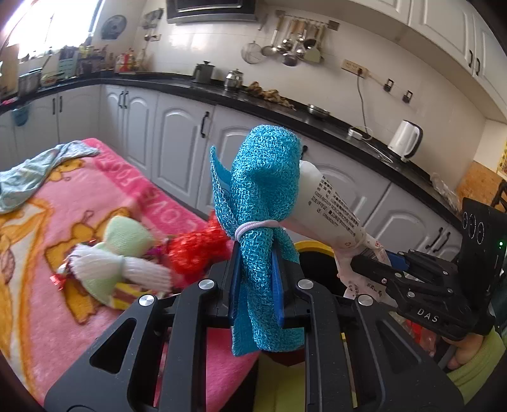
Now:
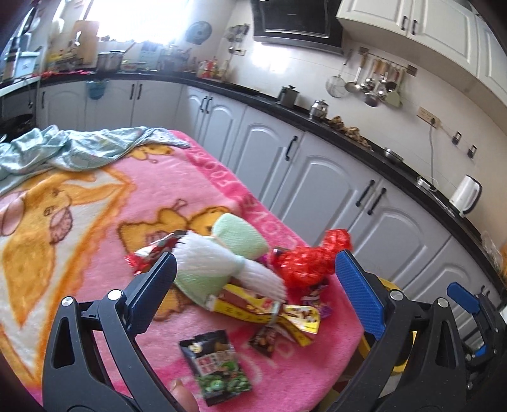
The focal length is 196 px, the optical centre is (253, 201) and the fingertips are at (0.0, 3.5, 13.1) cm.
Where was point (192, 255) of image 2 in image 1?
[82, 264]
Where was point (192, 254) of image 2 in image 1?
[81, 263]
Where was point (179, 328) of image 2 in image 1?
[97, 328]
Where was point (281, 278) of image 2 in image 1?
[166, 268]
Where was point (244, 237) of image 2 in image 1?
[128, 236]
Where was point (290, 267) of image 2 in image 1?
[176, 255]
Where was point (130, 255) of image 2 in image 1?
[55, 274]
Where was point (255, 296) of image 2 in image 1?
[140, 290]
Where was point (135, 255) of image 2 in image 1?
[57, 273]
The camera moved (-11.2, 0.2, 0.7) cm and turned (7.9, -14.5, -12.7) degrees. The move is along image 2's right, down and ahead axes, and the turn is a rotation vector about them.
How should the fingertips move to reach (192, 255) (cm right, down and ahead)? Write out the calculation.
In image 1: (82, 264)
Lens distortion: too large to triangulate
Depth ≈ 18.6 cm
Right of the camera ≈ -6.1 cm
Down from the camera ≈ 5.5 cm
Offset = (right, down, depth) - fingertips = (-6.1, 5.5, 18.6) - (0.0, 3.5, 13.1) = (-6.1, 2.0, 5.5) cm
Between the fingers? no
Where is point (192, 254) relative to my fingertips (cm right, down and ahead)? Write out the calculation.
In image 1: (81, 263)
Lens distortion: too large to triangulate
Depth ≈ 18.6 cm
Right of the camera ≈ -6.2 cm
Down from the camera ≈ 5.4 cm
Offset = (right, down, depth) - fingertips = (-6.2, 5.4, 18.6) - (0.0, 3.5, 13.1) = (-6.2, 1.9, 5.5) cm
Between the fingers? no
